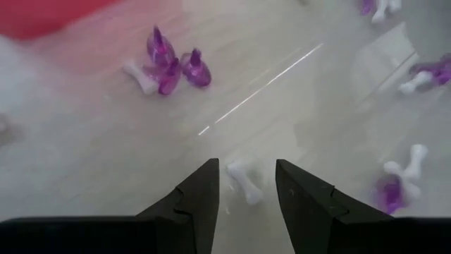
[request] how much do we translate the arm in the plane normal to the approach direction to target the white bone located at <235, 170>
I need it in centimetres. No need to be exact.
[reply] 1 centimetre to the left and 1 centimetre down, then it's aligned.
